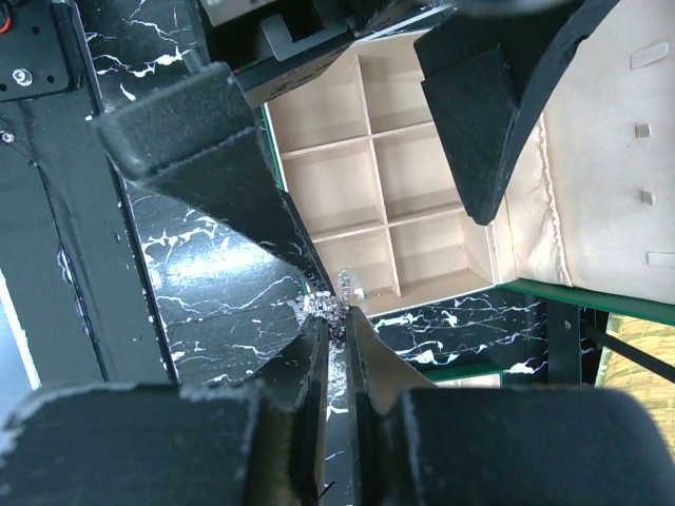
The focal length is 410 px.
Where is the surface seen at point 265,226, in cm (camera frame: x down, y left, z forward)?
(-0.8, 2.0, 10.8)

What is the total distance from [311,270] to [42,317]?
37.9 cm

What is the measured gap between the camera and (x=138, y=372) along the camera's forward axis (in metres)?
0.410

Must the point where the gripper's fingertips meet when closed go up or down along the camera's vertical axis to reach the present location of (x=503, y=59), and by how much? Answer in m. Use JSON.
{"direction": "up", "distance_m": 0.076}

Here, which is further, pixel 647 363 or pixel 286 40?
pixel 647 363

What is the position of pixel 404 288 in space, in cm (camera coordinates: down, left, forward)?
(3.1, -6.2, 41.2)

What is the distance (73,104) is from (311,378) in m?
0.400

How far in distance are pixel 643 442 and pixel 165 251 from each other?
413 mm

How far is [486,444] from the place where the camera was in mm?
31

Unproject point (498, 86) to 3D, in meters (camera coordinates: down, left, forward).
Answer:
(-0.051, -0.047, 0.122)

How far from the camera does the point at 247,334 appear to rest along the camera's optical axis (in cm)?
41.6

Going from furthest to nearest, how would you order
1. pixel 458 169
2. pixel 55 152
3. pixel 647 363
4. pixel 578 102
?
pixel 55 152
pixel 647 363
pixel 578 102
pixel 458 169

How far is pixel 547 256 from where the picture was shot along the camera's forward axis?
0.332m

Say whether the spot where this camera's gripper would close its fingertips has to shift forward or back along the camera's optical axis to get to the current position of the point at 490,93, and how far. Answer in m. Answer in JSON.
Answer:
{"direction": "back", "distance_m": 0.023}

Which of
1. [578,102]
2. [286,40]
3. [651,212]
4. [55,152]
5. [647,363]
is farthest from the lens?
[55,152]

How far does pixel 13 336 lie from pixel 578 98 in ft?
1.715

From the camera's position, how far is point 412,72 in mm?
386

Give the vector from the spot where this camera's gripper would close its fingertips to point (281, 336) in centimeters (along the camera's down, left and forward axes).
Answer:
(6.1, 6.0, 27.1)

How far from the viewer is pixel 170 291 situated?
40.2 cm

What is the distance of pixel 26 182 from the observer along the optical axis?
369 millimetres

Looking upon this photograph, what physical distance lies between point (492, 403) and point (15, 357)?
1.630 ft

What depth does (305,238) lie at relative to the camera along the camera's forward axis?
12.3 centimetres

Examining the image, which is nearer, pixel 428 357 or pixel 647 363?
pixel 647 363

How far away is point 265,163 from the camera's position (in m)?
0.083

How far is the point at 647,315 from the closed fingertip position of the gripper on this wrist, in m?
0.220

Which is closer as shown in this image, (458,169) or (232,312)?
(458,169)

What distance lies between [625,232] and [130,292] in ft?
1.362
